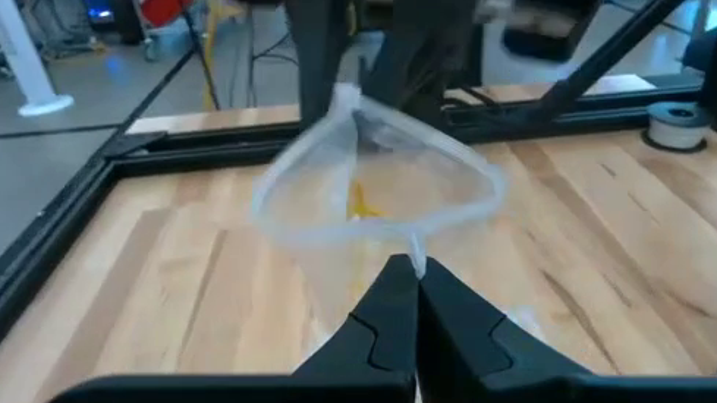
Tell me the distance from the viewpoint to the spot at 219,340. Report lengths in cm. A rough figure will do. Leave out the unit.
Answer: 35
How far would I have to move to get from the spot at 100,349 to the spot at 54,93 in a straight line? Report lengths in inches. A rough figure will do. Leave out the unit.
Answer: 137
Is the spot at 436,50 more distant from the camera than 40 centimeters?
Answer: nope
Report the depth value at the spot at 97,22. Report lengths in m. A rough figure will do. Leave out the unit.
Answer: 3.95
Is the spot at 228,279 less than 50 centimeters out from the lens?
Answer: yep
